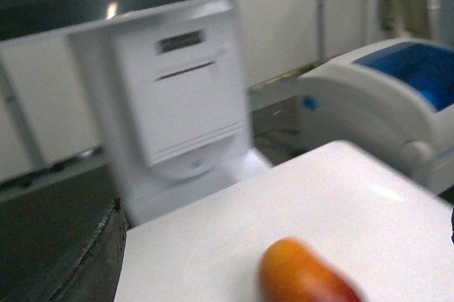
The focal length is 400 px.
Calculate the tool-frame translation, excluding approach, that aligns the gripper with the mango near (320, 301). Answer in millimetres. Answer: right: 37 mm; down: 155 mm
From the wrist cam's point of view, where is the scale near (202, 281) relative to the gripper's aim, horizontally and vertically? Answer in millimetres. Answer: left: 49 mm; down: 213 mm
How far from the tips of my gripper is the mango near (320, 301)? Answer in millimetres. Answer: 183 mm
